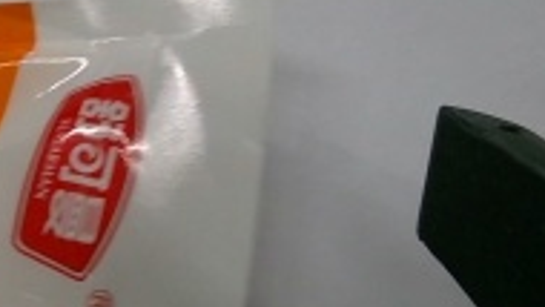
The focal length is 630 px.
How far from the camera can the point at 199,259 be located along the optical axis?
5.57 inches

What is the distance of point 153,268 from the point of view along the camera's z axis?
13.8 cm

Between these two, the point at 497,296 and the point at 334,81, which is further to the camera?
the point at 334,81

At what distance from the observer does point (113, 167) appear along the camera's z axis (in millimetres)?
139

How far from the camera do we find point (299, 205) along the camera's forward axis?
6.09 inches

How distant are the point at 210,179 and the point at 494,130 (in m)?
0.069

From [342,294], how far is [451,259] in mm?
46

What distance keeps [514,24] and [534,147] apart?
0.106m

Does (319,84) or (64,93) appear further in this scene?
(319,84)

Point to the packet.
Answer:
[18, 208]

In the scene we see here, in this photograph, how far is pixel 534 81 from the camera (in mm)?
177

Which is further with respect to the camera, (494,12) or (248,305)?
(494,12)

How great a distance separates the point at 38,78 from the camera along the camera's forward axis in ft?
0.489

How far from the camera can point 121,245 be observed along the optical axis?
0.136 m

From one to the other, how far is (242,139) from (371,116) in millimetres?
36

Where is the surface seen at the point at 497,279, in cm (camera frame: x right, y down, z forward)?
(2.9, 1.7, 9.2)

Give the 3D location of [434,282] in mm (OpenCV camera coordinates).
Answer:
(34, 28, 147)

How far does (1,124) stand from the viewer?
14.3 centimetres
